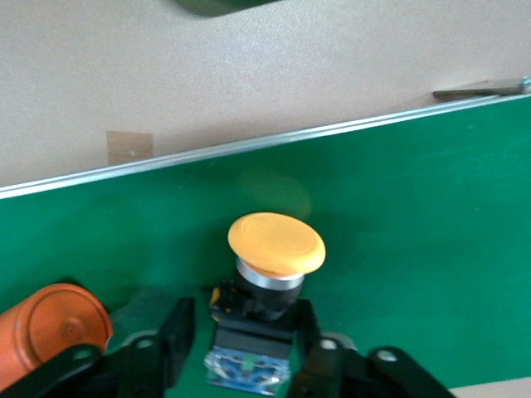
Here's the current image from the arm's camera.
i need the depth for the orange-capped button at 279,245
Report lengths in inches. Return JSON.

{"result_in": 4.8}

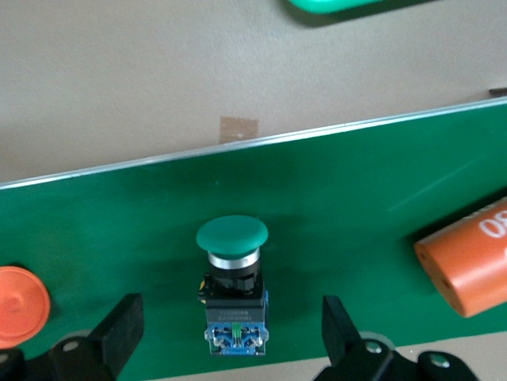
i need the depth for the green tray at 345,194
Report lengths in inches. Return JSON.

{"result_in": 7.0}

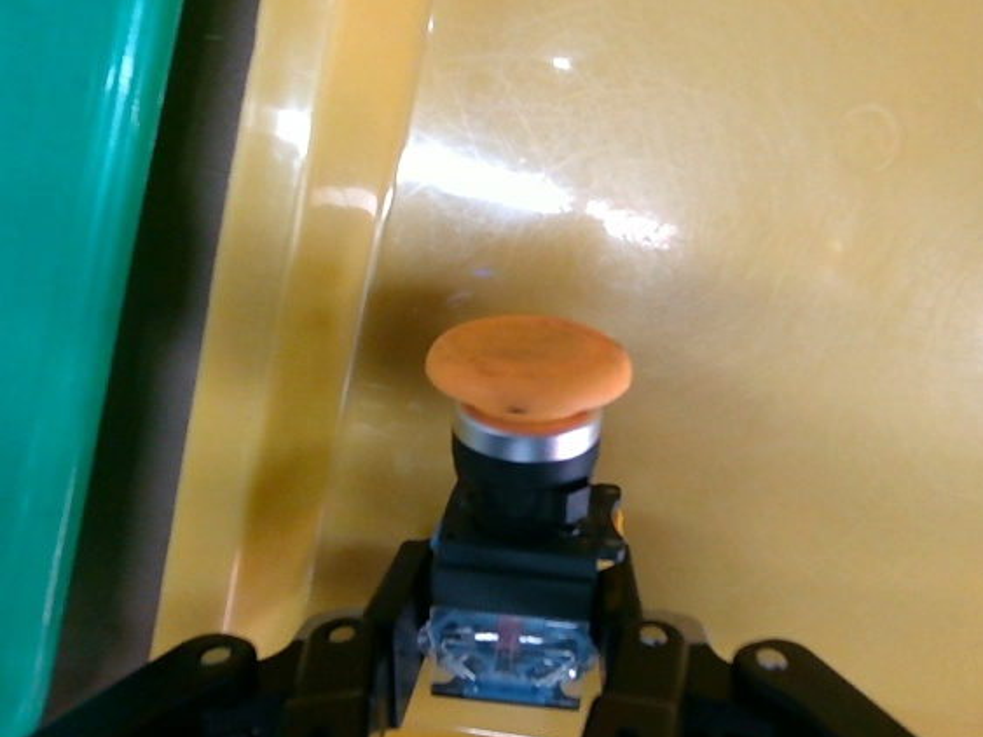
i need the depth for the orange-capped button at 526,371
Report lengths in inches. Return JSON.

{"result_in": 4.9}

